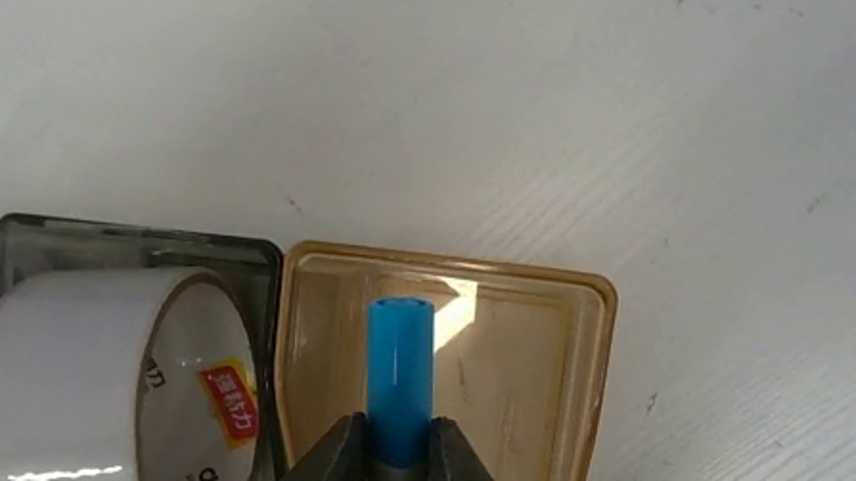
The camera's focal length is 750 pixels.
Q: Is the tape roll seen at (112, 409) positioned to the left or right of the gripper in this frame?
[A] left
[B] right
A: A
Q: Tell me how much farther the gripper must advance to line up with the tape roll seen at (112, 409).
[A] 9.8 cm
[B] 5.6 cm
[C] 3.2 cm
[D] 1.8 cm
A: D
